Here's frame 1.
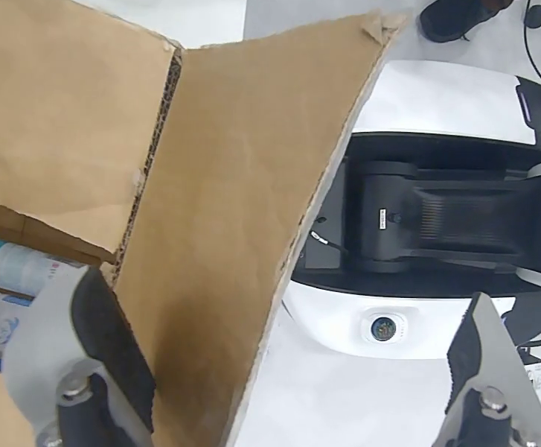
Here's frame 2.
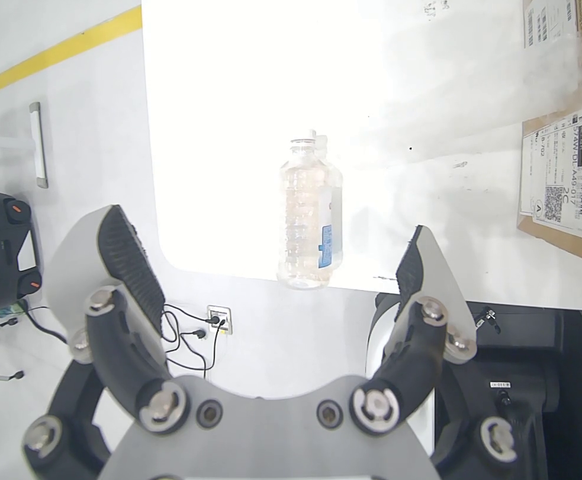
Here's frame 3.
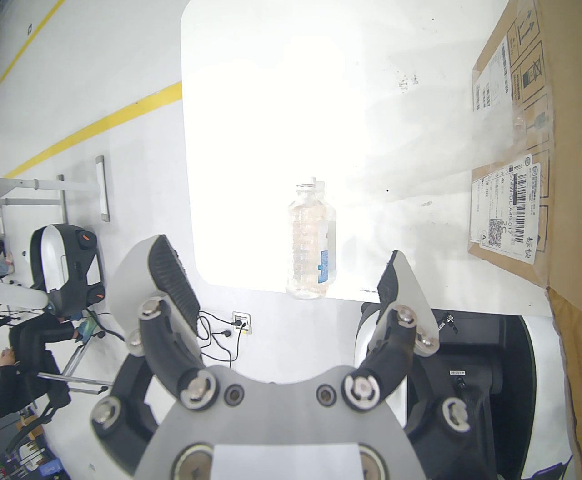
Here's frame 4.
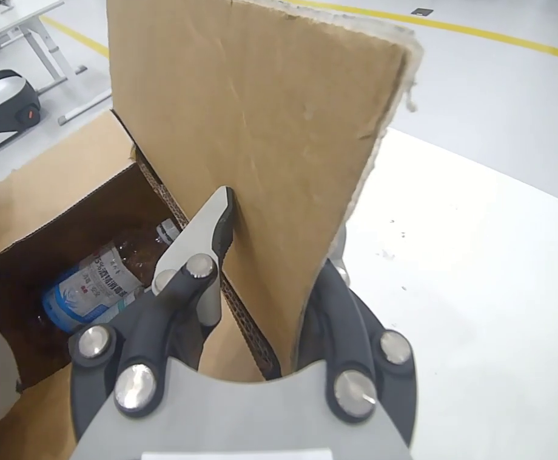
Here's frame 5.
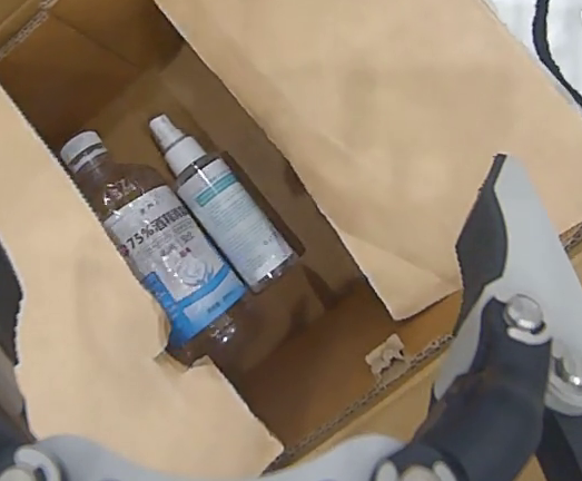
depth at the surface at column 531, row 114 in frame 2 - 25.4 centimeters
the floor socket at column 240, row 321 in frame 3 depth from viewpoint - 116.2 centimeters
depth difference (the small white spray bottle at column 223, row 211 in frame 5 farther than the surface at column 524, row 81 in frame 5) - 13.5 centimeters
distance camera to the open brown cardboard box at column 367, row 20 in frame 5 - 23.6 centimeters
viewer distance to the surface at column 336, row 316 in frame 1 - 63.8 centimeters
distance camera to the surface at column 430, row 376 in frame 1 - 104.5 centimeters
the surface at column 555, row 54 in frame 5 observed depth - 37.7 centimeters
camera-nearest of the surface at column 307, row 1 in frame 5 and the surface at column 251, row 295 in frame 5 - the surface at column 307, row 1 in frame 5
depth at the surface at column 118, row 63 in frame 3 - 131.4 centimeters
